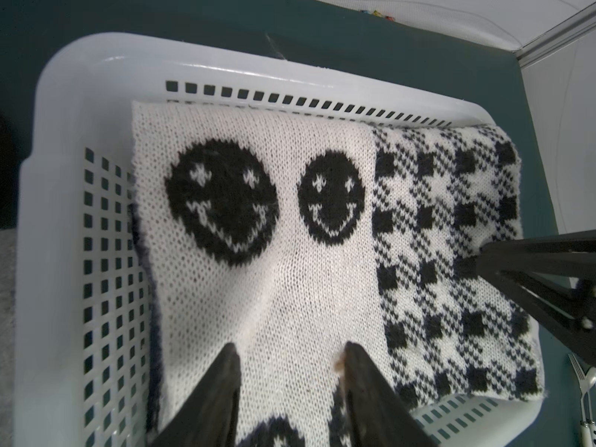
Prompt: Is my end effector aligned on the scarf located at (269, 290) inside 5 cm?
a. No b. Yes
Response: b. Yes

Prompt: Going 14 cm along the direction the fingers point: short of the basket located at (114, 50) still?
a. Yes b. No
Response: b. No

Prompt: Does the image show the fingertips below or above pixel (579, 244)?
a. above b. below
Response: b. below

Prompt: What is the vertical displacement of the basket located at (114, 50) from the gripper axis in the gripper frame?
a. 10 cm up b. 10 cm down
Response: a. 10 cm up

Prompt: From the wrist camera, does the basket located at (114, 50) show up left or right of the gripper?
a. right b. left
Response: b. left

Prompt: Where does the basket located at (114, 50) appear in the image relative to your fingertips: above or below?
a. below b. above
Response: b. above

